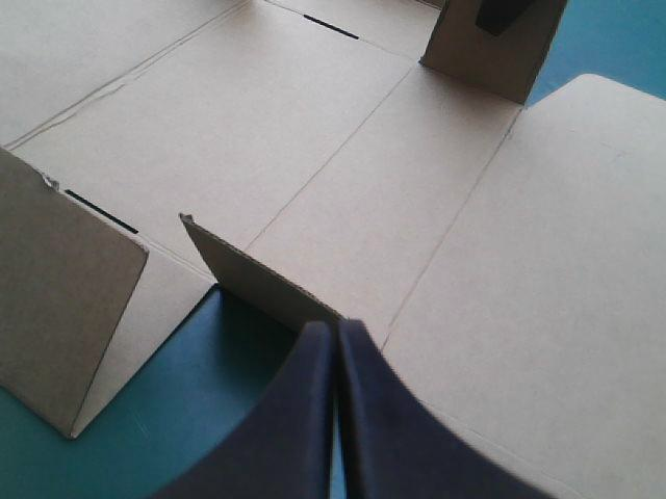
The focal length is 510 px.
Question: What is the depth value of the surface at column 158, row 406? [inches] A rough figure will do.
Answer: 10 in

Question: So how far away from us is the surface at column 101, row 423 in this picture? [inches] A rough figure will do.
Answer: 10 in

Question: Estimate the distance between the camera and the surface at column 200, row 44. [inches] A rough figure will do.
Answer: 18 in

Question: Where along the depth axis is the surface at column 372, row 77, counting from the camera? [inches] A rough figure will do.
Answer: 18 in

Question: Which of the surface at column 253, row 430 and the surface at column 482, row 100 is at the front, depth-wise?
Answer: the surface at column 253, row 430

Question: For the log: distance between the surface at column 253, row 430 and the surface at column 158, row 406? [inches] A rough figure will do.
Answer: 8 in

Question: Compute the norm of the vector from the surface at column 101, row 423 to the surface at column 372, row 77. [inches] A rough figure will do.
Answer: 13 in

